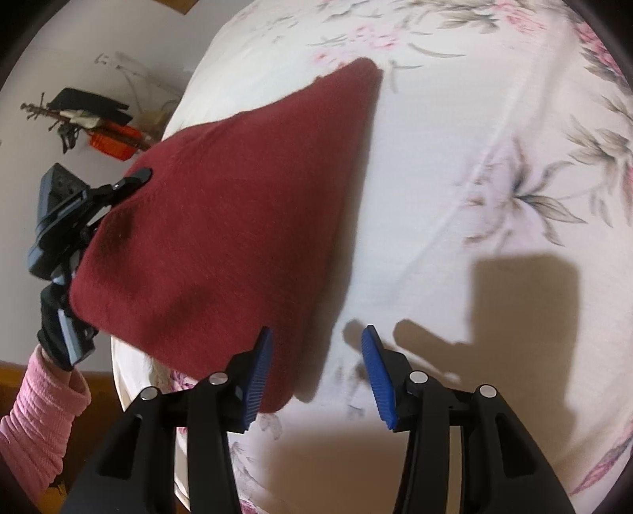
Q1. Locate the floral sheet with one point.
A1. <475, 198>

